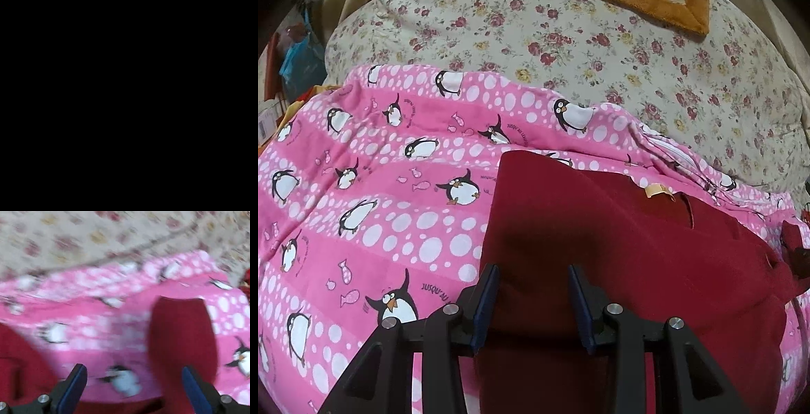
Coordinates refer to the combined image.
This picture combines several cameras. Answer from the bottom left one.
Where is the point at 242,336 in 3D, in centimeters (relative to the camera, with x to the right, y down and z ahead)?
(16.4, 3.1, 17.7)

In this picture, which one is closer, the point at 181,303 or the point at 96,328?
the point at 181,303

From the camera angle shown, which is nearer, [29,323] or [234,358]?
[234,358]

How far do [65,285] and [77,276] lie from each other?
0.024 meters

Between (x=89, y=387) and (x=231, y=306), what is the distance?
232mm

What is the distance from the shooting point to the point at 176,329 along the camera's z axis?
0.645 ft

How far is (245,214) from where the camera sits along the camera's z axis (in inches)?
10.26

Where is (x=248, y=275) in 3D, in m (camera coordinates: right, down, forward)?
(0.246, -0.080, 0.244)

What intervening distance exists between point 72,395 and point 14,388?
14.0 cm

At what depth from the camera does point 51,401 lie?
2.58 inches

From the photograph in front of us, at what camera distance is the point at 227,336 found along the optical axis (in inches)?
7.34

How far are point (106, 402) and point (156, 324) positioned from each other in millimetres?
121

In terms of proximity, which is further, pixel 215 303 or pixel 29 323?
pixel 29 323

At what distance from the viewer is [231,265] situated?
281 mm

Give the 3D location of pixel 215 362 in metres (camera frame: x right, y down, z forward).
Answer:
(0.116, 0.062, 0.172)

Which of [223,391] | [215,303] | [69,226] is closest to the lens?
[223,391]

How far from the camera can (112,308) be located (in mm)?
252

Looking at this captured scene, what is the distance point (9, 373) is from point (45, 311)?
125 millimetres

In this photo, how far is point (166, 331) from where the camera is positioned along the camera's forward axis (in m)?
0.200

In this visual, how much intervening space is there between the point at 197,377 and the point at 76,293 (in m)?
0.223

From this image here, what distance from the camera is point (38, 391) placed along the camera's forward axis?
15.1 cm

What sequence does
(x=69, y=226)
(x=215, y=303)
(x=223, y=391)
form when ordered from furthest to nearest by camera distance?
(x=69, y=226) → (x=215, y=303) → (x=223, y=391)

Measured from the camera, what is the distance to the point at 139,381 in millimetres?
189
